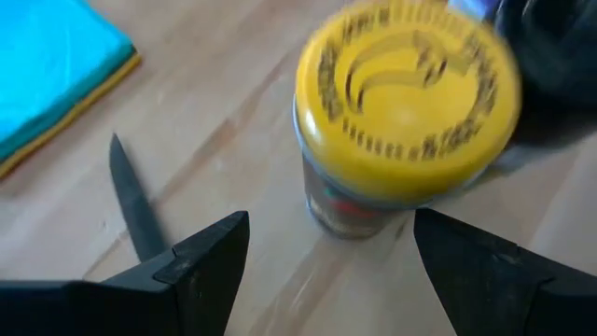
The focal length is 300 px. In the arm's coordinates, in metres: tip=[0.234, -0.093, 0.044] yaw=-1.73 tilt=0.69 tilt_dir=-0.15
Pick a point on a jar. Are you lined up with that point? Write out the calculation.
Jar: pixel (406, 104)
Going straight down, the gripper lands at: (328, 223)
Error right in the image ≈ 0.015 m
Error up in the image ≈ 0.020 m
Image right, in the arm's axes = (cos(yaw), sin(yaw)) = (cos(-1.73), sin(-1.73)) = (-0.159, -0.987)
Image up, in the arm's axes = (-sin(yaw), cos(yaw)) = (0.987, -0.159)
Move = error right * image right + error up * image up = 0.015 * (-0.159, -0.987) + 0.020 * (0.987, -0.159) = (0.017, -0.018) m
Goal = tip + move = (0.234, -0.093) + (0.017, -0.018) = (0.251, -0.111) m
Distance to move = sqrt(0.017^2 + (-0.018)^2) = 0.025 m
Lined up (within 0.02 m)? 0.025 >= 0.02, so no
